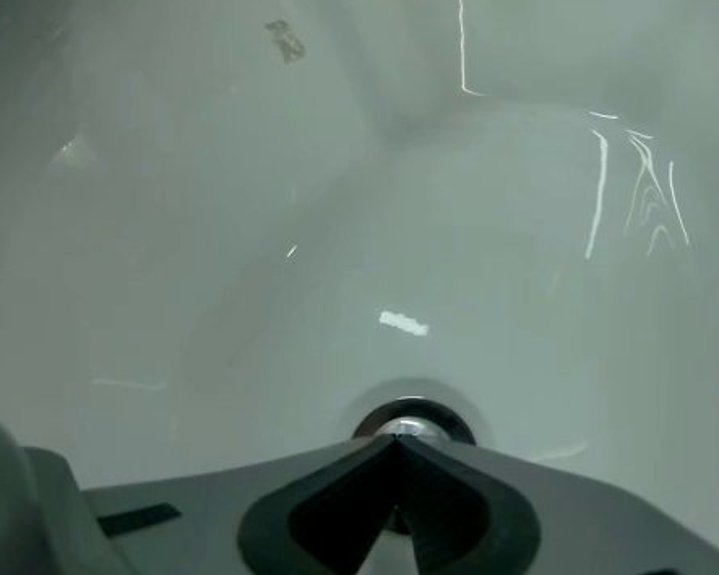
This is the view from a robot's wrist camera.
<question>Which one is deeper in the image, point x=507, y=195 or point x=439, y=101?</question>
<answer>That's point x=439, y=101.</answer>
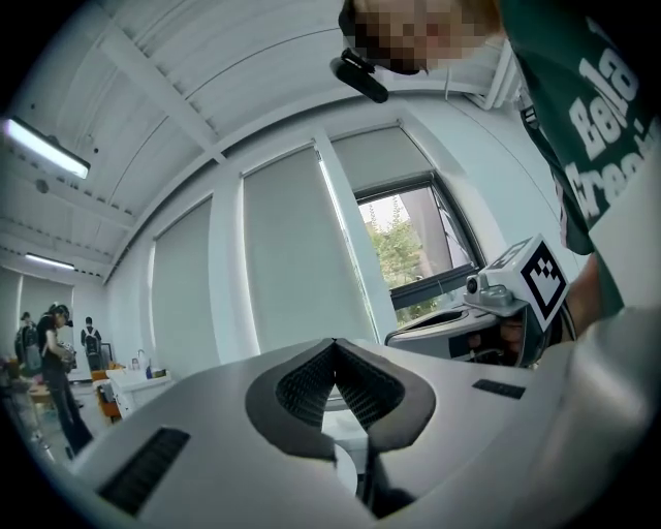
<question>Which one is deeper in the image, point x=391, y=291 or point x=293, y=180?</question>
<answer>That's point x=293, y=180.</answer>
